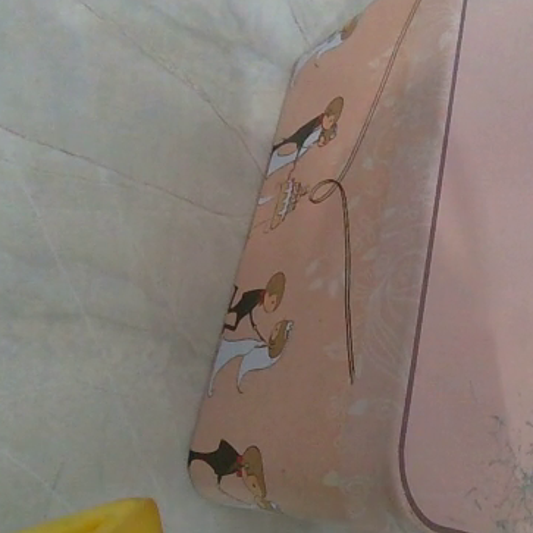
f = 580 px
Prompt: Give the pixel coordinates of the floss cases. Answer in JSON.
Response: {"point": null}

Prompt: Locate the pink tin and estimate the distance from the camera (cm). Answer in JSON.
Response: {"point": [530, 325], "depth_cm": 14.9}

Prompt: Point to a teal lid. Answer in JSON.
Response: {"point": null}

